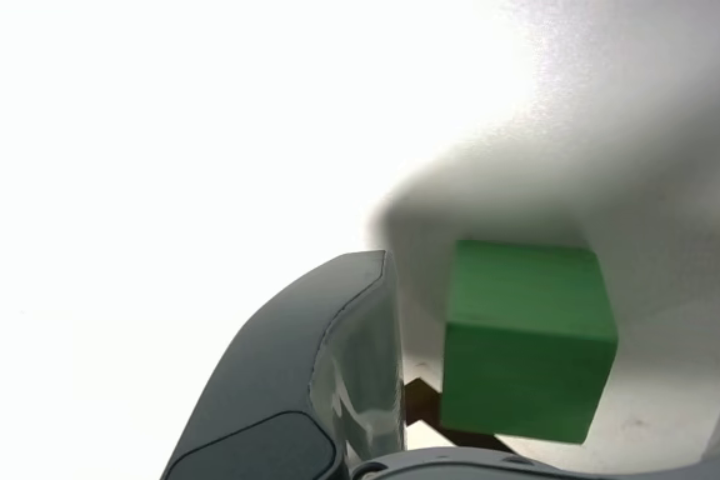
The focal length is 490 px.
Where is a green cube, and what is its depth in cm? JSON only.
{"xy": [530, 330], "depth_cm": 11.5}
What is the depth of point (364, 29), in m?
0.116
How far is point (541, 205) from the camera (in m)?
0.136
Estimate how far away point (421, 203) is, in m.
0.142
